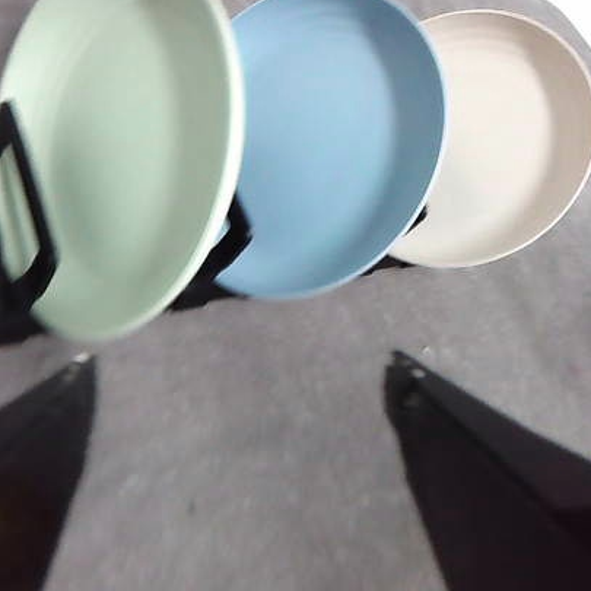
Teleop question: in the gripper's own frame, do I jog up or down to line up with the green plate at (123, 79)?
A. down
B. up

B

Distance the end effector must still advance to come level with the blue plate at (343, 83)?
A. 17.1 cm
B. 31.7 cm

B

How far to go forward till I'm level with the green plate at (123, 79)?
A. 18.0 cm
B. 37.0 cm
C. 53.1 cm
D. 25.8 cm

D

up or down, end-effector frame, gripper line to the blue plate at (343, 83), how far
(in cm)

up by 1.8 cm

